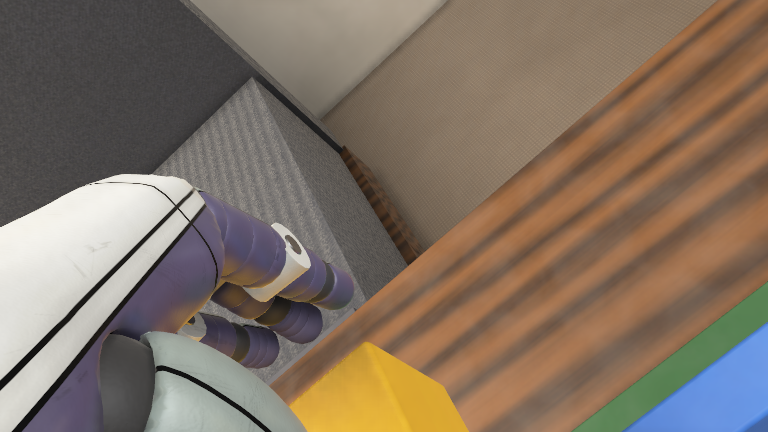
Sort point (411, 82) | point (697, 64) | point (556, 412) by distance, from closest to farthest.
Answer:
point (556, 412) < point (697, 64) < point (411, 82)

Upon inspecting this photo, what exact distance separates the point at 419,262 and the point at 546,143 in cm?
108.6

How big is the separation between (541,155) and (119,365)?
2.208 ft

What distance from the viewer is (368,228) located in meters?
1.49

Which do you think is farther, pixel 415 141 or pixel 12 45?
pixel 415 141

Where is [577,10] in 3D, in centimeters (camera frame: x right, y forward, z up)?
(59.1, 189.3, 62.7)

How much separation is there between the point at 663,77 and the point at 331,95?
1.80 metres

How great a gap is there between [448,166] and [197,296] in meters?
1.80

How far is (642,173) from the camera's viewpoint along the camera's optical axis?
624 millimetres

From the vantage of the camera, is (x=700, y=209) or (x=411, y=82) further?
(x=411, y=82)

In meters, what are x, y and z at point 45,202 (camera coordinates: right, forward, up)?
(-0.919, 1.685, 0.037)

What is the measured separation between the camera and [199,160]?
1.63m

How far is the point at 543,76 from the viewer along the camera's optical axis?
72.43 inches

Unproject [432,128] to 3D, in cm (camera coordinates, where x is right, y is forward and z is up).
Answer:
(15.7, 200.9, 28.3)

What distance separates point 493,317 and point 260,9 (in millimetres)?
1714

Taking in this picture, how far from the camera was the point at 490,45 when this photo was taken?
2.04 meters

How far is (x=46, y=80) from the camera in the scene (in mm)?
1501

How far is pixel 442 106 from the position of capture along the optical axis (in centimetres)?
203.4

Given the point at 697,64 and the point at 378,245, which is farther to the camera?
the point at 378,245

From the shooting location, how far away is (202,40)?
1.58 m

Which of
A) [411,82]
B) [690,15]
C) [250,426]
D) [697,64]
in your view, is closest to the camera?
[250,426]

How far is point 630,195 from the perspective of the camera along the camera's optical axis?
2.034ft

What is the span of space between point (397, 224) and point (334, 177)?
0.22m
